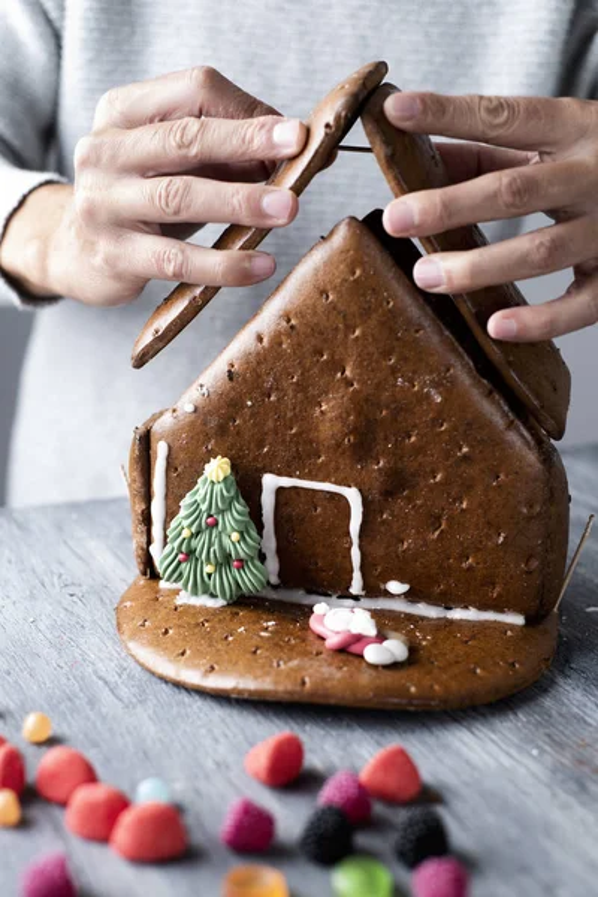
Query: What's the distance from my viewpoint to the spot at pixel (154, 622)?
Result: It's roughly 70.0 cm from the lens.
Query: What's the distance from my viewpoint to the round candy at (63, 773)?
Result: It's roughly 59.1 cm from the lens.
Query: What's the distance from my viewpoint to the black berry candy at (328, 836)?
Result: It's roughly 55.6 cm from the lens.
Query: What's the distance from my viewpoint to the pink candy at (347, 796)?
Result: It's roughly 57.9 cm from the lens.
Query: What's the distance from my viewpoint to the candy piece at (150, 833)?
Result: It's roughly 55.7 cm from the lens.
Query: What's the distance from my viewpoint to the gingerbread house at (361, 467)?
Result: It's roughly 70.0 cm from the lens.
